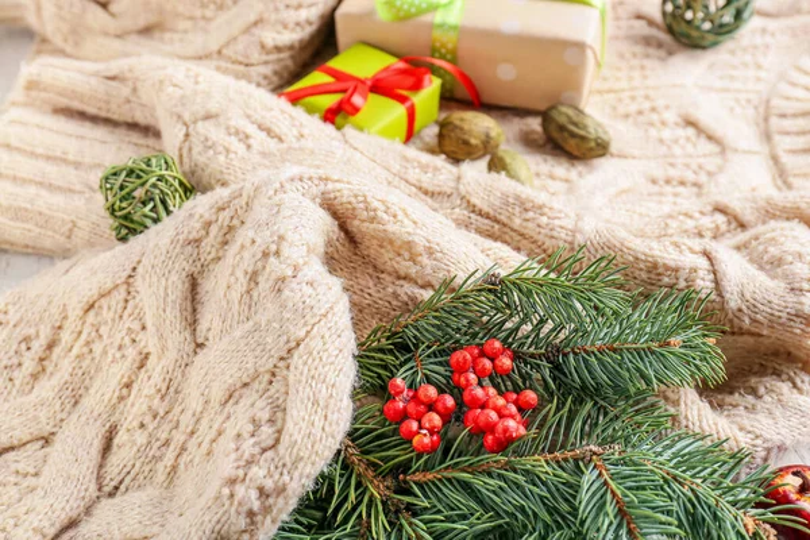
The overall length of the red ribbon bow at column 381, row 87 works out to 0.111 metres.
The real width of the nut at column 469, row 135 is roughly 0.036 metres.
When sizing up the green gift box at column 370, row 93 and the red berry cluster at column 488, row 397, the larger one is the green gift box.
A grasp on the green twine ball at column 143, row 193 requires a jaw opening of about 0.040 metres.
